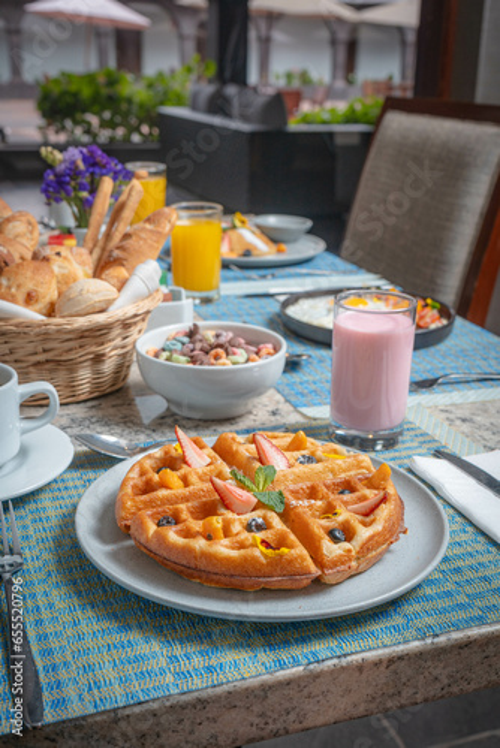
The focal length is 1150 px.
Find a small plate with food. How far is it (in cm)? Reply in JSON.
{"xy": [322, 317], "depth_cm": 131.9}
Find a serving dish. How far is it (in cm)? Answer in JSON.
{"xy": [264, 602], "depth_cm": 77.2}
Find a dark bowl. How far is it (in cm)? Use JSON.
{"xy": [327, 332], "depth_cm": 125.4}
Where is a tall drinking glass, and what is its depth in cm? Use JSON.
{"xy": [372, 367], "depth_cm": 100.9}
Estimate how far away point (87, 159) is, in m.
1.502
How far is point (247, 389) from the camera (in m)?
1.045
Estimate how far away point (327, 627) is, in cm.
77.5
